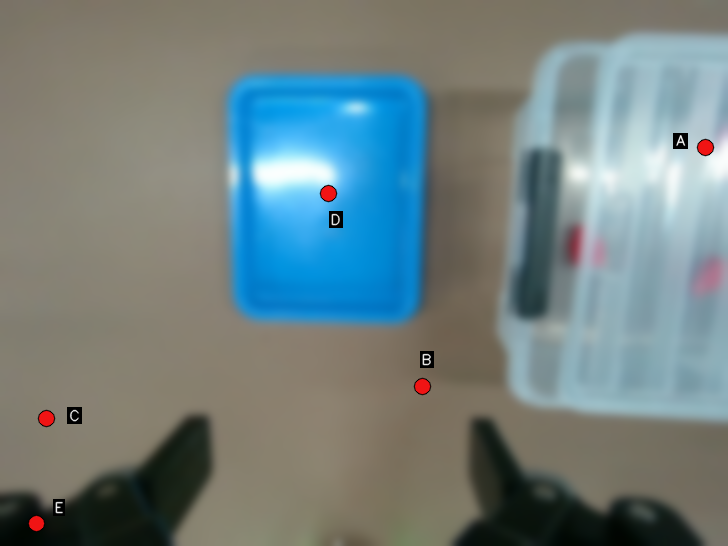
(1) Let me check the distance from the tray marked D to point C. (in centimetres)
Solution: 58.2 cm
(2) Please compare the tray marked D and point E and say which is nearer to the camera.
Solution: point E
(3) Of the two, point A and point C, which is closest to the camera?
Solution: point A
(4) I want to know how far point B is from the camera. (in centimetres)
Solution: 67.4 cm
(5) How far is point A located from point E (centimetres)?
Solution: 59.0 cm
